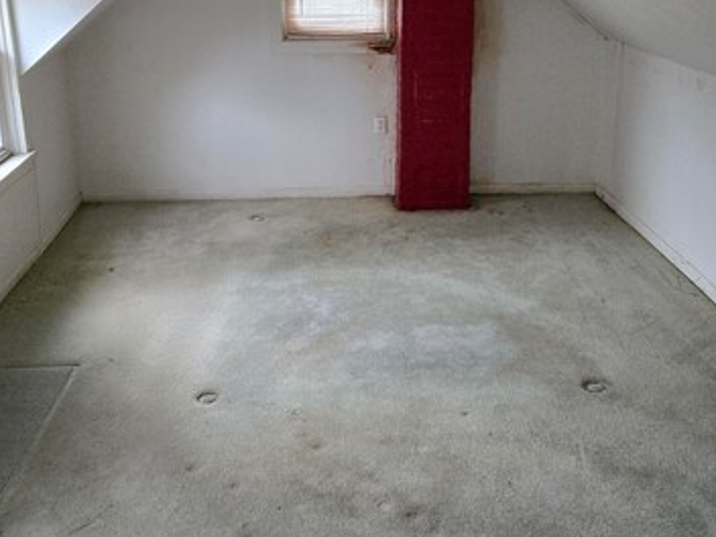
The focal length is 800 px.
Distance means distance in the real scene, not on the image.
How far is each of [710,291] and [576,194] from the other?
1.60m

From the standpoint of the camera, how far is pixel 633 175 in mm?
4736

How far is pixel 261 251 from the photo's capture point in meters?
4.40

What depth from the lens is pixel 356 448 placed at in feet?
9.09

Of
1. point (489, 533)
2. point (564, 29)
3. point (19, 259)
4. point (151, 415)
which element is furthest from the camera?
point (564, 29)

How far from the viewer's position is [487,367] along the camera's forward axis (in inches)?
128

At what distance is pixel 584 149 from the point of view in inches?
206

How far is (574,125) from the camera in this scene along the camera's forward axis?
5.16 metres

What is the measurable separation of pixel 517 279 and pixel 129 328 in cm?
188

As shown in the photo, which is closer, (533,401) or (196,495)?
(196,495)

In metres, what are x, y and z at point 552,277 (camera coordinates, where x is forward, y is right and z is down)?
(4.07, 0.97, 0.04)

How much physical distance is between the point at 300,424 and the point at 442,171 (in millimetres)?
2465

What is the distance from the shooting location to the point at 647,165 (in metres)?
4.53

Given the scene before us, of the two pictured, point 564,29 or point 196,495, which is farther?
point 564,29

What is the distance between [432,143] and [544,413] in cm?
232

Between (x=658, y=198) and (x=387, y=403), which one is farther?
(x=658, y=198)

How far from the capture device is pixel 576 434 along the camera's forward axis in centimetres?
284

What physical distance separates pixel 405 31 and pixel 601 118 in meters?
1.43

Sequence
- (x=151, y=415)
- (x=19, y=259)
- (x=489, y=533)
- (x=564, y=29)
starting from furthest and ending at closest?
(x=564, y=29), (x=19, y=259), (x=151, y=415), (x=489, y=533)

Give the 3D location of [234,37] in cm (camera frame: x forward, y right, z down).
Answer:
(485, -77, -144)

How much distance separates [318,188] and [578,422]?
2777 millimetres

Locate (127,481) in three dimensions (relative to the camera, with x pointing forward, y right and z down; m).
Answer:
(2.61, -0.74, 0.67)

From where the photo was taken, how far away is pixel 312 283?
3999 millimetres
